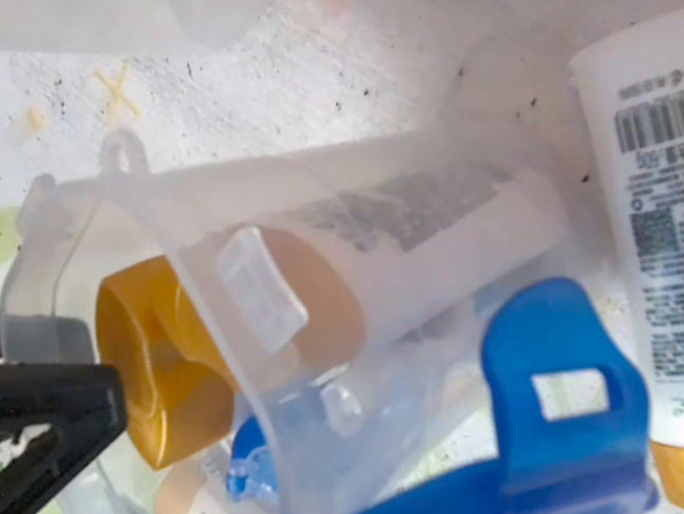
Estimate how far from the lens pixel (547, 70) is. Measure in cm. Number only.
21.2
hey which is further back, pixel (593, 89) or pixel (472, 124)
pixel (472, 124)
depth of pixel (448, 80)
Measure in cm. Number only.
22.9
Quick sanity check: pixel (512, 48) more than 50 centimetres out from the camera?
No
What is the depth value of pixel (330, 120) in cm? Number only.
25.7
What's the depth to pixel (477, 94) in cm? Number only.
22.5
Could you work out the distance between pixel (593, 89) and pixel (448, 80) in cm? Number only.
5.5
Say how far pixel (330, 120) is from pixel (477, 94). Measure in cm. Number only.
5.7
